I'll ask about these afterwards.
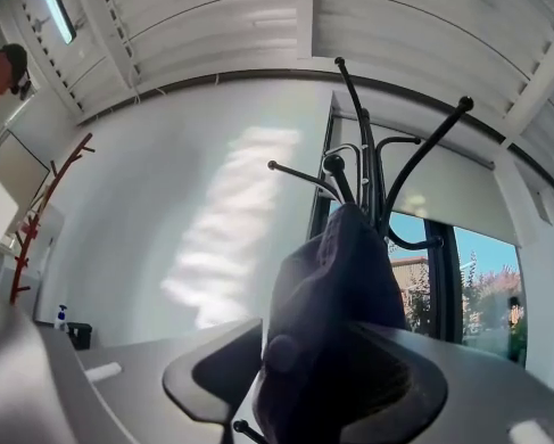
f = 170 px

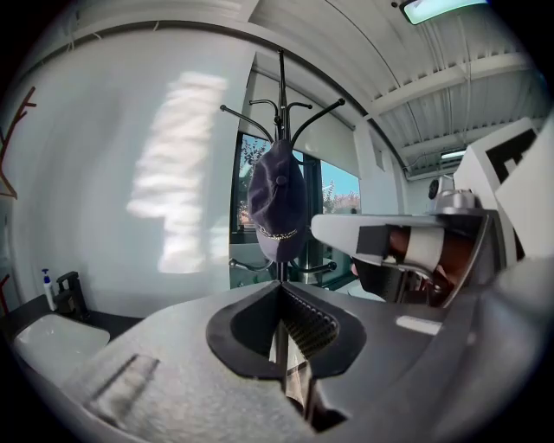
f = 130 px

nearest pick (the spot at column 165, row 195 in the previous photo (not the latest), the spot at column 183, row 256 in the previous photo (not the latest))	The spot at column 183, row 256 in the previous photo (not the latest).
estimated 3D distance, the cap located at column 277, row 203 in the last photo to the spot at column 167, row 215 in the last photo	45 cm.
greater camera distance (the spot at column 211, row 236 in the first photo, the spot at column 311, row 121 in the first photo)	The spot at column 311, row 121 in the first photo.
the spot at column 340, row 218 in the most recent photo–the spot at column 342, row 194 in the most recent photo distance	144 cm.
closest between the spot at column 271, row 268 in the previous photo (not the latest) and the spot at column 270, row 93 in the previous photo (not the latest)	The spot at column 271, row 268 in the previous photo (not the latest).
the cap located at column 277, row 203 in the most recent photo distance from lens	21 cm.
